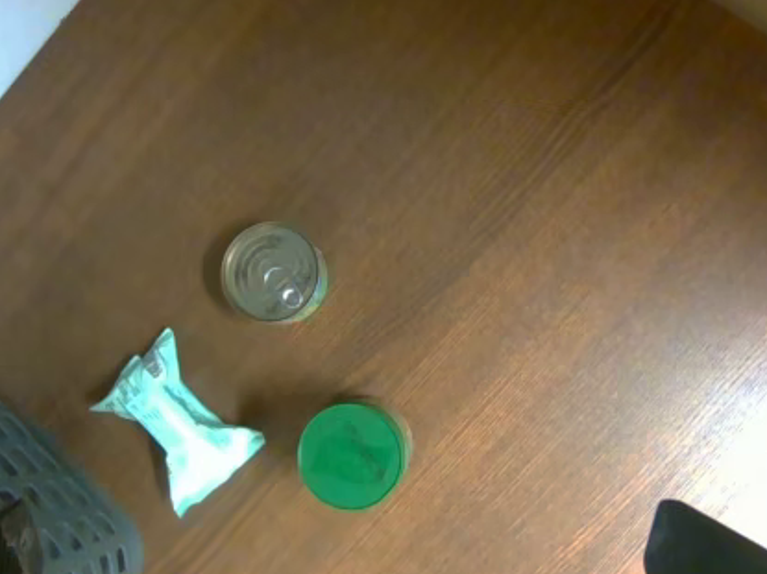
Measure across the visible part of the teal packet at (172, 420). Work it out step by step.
Physical size ≈ 11.3 cm
Endpoints: (126, 368), (225, 481)
Size in the image = √((225 - 126)² + (481 - 368)²) = 150 px
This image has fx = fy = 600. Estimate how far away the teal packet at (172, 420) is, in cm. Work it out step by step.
Depth = focal length · physical size / size in the image = 600 · 11.3 / 150 = 45.2 cm
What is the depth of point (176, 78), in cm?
50.9
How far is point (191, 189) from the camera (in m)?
0.496
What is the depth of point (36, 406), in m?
0.502
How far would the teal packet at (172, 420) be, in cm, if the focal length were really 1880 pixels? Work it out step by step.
Depth = focal length · physical size / size in the image = 1880 · 11.3 / 150 = 141.6 cm
